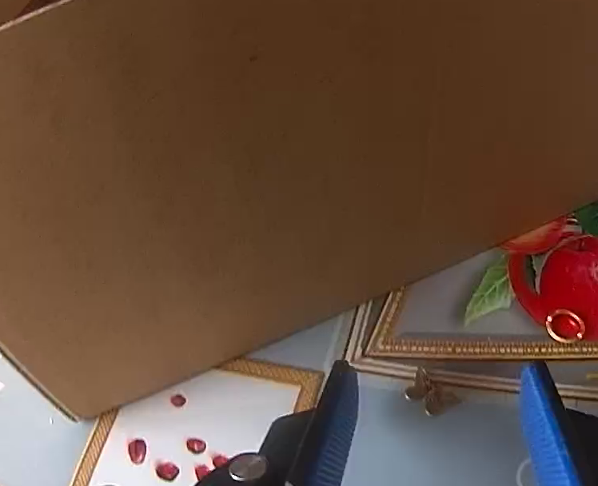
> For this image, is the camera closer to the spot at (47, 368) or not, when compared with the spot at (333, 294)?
Yes.
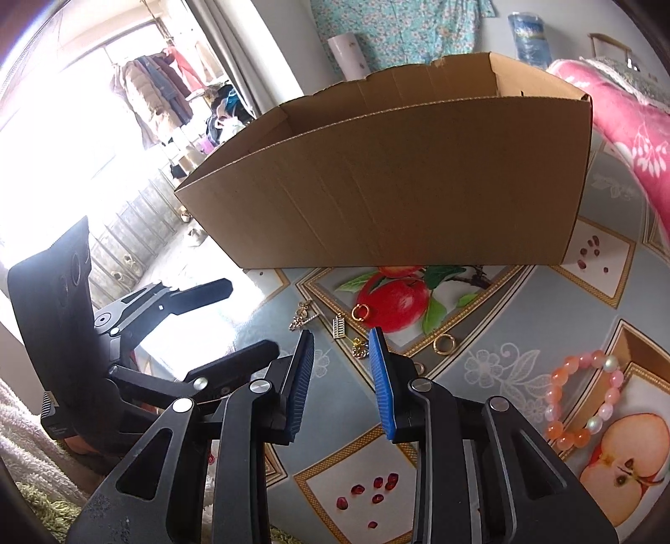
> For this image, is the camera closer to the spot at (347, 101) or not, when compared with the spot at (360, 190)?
No.
